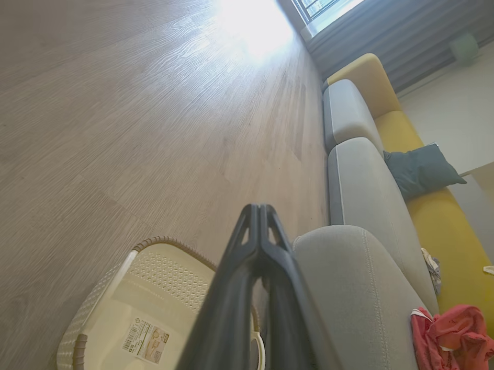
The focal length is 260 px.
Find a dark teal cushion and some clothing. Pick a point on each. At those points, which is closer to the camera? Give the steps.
Dark teal cushion: pixel (419, 169), depth ≈ 180.5 cm
Clothing: pixel (450, 339), depth ≈ 50.7 cm
Compare the depths: 50.7 < 180.5
Answer: clothing
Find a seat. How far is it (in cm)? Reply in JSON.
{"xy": [366, 298], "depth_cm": 56.7}
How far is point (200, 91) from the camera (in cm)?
92.9
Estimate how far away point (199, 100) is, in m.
0.902
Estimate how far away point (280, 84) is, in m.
1.712
